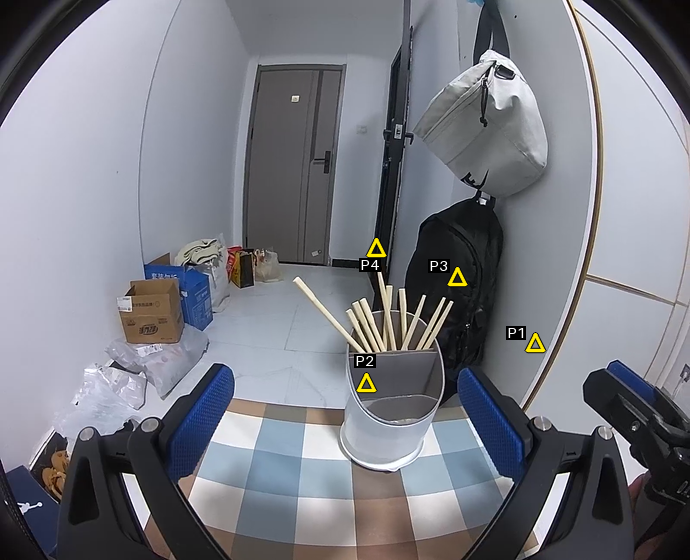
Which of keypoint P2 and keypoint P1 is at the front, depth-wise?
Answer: keypoint P2
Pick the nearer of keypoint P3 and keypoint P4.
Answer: keypoint P3
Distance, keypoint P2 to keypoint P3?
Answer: around 26.2 cm
